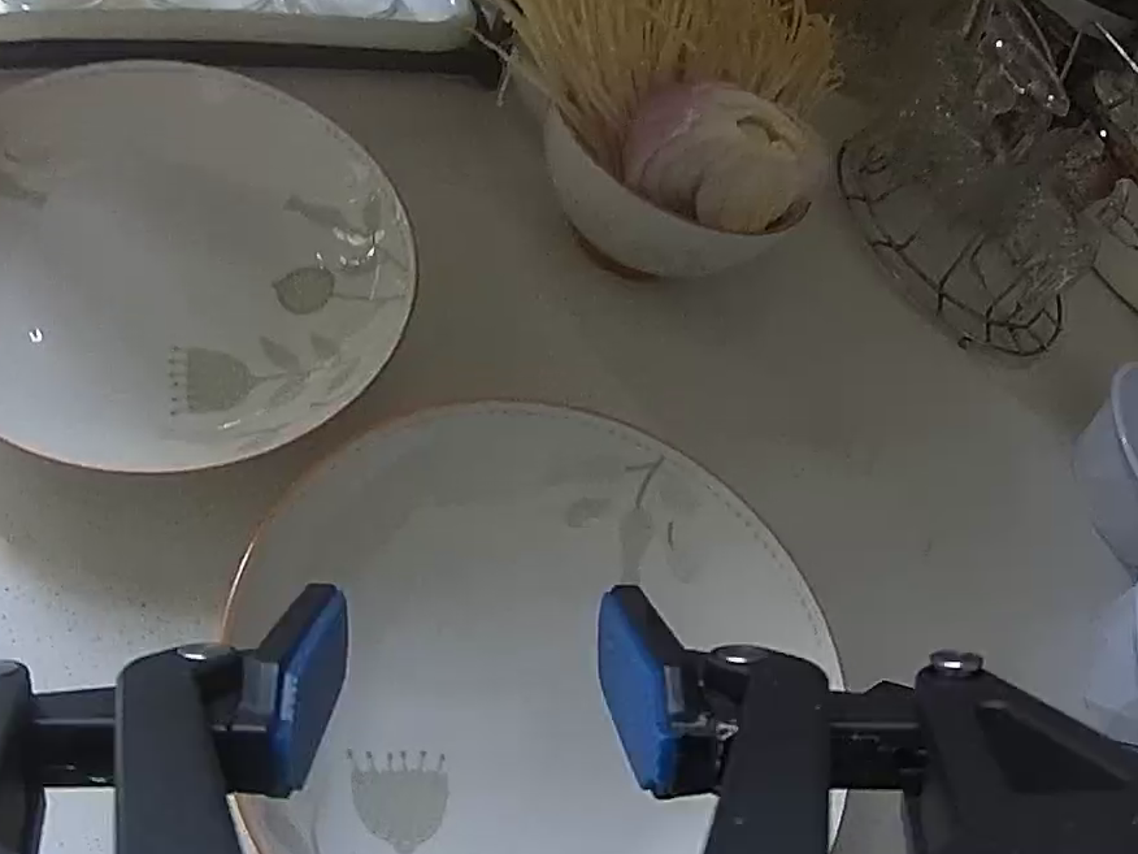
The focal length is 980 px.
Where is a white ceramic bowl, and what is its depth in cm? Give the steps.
Pixel: (632, 237)
Edge pixels: (550, 176), (758, 257)
Span in the image = √((758 − 550)² + (257 − 176)²) = 223 px
Actual span ≈ 8.6 cm
Distance from the camera = focal length × actual span ÷ span in the image = 980 × 8.6 ÷ 223 = 37.8 cm
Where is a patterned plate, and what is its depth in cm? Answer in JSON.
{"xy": [140, 267], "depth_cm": 33.9}
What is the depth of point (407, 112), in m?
0.43
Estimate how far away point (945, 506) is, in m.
0.40
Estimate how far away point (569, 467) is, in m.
0.31
